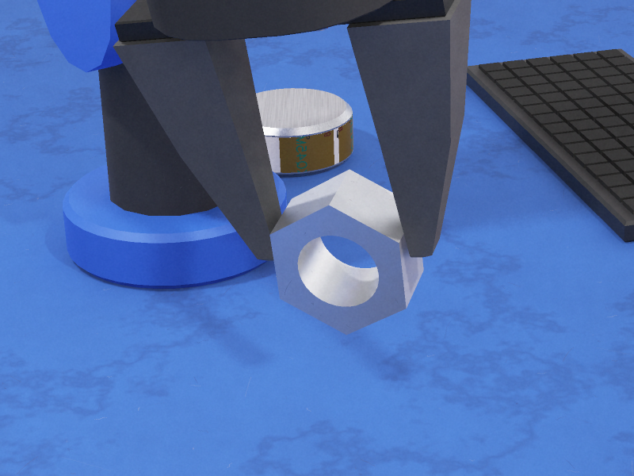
The nut at (331, 278) to pixel (360, 52), how far?
Roughly 84 millimetres.
More than 600 millimetres between the camera and the can at (305, 130)?
Yes.
distance from camera to the nut at (331, 278)?
Roughly 481 millimetres.
Give the depth of pixel (313, 207) relative to the camera.
Roughly 460 millimetres.
What's the distance from my viewpoint to pixel (556, 232)?
Roughly 990 millimetres.
